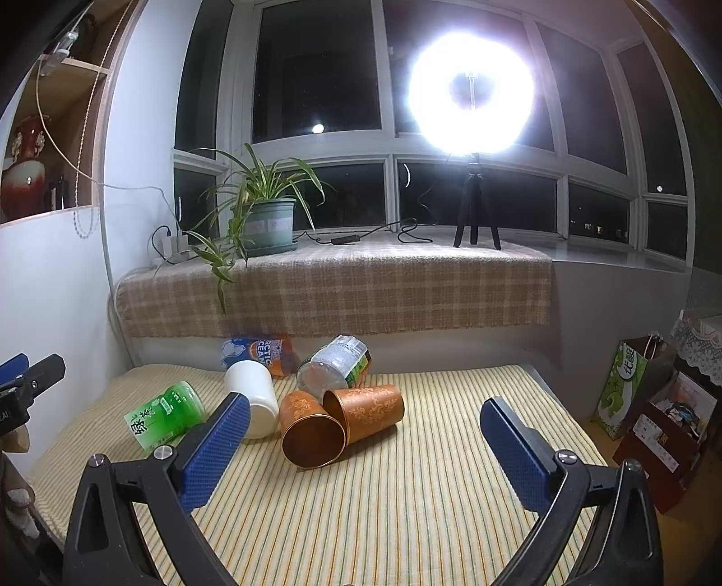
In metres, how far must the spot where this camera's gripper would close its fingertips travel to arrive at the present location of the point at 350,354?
0.258

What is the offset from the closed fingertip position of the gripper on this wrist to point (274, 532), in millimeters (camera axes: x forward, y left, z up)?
(59, 82, -168)

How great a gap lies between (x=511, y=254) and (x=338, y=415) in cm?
39.9

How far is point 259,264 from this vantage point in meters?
0.446

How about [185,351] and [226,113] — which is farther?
[226,113]

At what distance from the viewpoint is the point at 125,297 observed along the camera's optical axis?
18.37 inches

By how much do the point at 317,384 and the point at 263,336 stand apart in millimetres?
176

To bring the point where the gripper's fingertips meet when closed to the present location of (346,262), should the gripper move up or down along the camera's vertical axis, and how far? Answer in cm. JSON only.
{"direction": "up", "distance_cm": 11.5}

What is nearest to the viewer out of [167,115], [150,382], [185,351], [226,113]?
[150,382]

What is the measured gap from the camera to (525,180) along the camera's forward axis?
1070 mm

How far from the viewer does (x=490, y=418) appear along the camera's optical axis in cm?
9.5

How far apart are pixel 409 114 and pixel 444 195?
16.49 inches

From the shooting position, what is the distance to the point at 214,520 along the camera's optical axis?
189mm

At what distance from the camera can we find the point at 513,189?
1.092 metres

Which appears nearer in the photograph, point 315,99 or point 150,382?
point 150,382

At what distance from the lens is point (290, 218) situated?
1.951 feet

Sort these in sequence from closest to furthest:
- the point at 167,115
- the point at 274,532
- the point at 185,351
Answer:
the point at 274,532 → the point at 185,351 → the point at 167,115

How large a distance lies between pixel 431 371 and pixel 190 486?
1.546ft

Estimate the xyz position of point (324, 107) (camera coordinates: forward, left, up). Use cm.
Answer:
(103.8, 17.5, 95.3)

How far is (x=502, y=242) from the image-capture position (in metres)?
0.590

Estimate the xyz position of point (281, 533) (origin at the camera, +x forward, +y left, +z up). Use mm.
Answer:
(188, 74, -204)

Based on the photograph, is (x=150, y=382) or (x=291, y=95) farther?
(x=291, y=95)

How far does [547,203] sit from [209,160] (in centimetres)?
156.0

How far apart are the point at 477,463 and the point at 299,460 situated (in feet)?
0.655

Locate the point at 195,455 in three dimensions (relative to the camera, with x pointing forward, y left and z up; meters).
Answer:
(0.064, 0.050, -0.043)

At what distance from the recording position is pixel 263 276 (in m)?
0.449

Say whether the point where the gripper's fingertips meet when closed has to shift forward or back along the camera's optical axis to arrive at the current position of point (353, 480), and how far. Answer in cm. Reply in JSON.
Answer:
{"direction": "forward", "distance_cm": 12.6}
